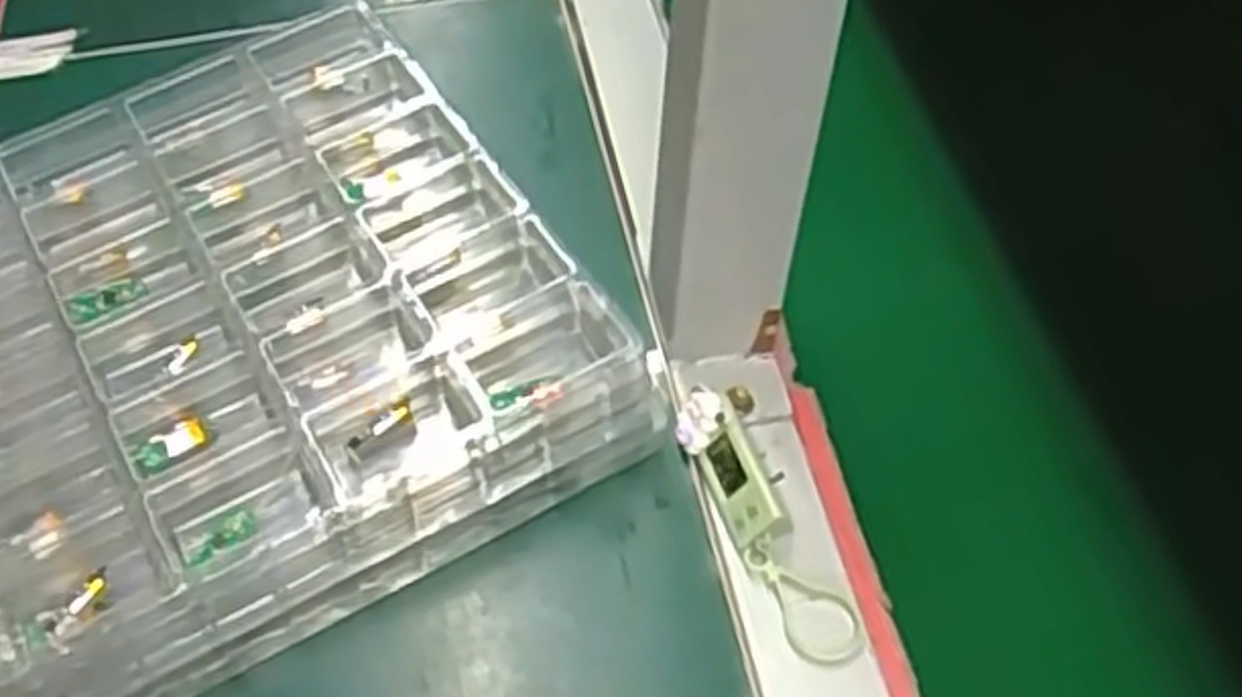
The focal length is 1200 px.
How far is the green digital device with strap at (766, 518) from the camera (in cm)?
41.0
